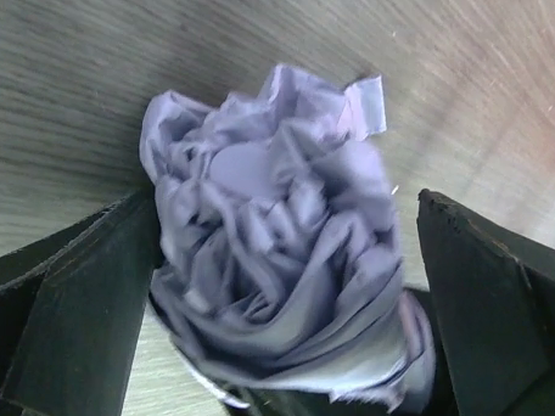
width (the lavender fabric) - 69mm
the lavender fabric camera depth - 115mm
